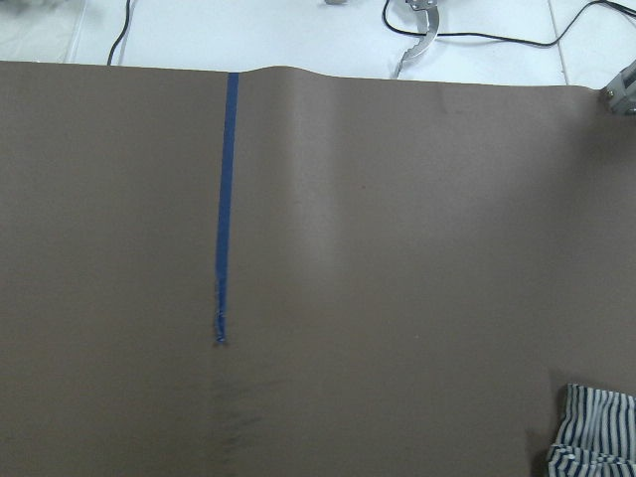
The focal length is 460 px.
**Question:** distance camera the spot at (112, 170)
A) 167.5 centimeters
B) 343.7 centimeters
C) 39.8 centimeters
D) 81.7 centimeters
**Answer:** C

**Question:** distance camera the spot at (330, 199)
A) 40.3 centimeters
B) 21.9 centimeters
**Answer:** A

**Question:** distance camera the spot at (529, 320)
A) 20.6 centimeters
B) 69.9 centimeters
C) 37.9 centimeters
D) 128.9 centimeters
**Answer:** C

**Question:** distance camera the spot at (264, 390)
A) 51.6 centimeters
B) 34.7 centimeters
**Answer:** B

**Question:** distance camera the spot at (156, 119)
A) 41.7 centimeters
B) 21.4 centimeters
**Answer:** A

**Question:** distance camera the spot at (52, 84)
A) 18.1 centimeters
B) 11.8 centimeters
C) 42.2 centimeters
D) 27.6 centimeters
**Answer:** C

